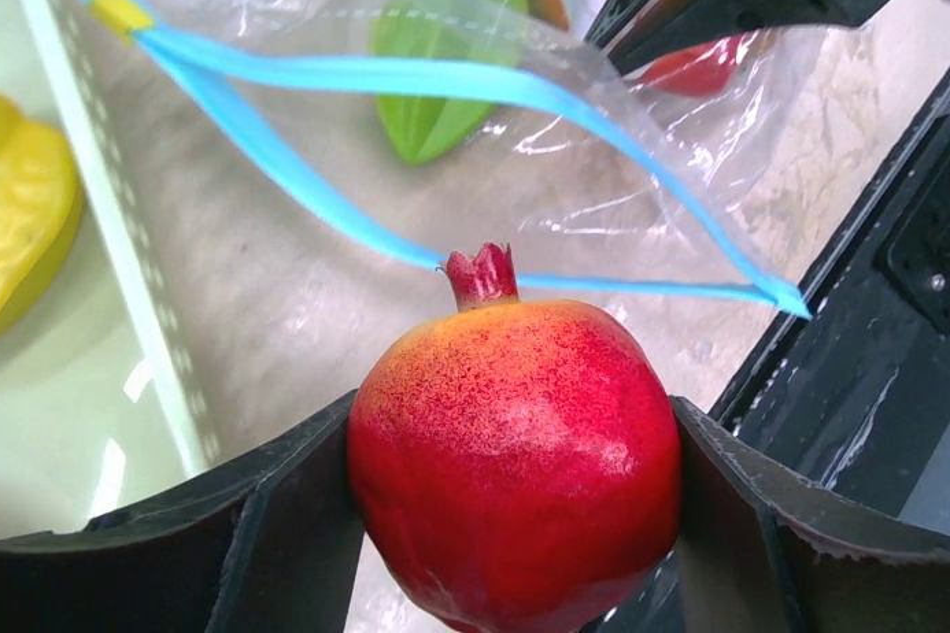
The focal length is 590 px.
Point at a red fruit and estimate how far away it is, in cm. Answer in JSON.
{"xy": [513, 451], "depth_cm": 9.9}
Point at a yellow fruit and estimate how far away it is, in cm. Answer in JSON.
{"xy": [21, 184], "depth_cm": 17.3}
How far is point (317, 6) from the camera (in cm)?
24.6
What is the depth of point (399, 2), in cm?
21.7
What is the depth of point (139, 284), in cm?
14.5
